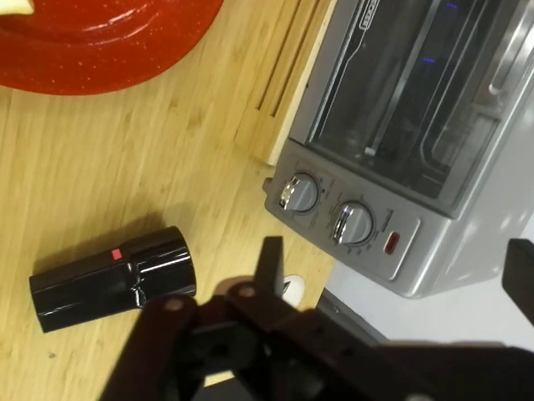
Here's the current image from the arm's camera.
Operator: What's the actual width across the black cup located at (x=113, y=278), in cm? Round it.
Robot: Just about 6 cm.
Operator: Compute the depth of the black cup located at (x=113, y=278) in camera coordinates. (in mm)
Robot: The camera is 377 mm from the black cup located at (x=113, y=278).
